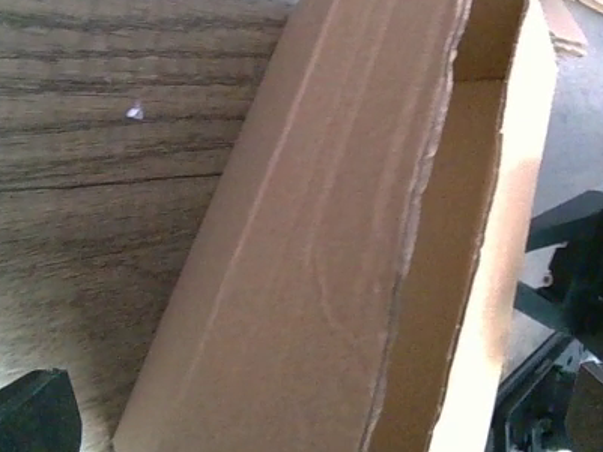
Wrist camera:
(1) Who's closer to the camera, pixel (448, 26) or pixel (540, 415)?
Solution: Pixel (448, 26)
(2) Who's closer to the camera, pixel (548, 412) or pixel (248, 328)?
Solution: Pixel (248, 328)
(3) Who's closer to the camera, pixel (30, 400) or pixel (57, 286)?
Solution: Pixel (30, 400)
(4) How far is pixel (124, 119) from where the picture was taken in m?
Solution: Approximately 0.183 m
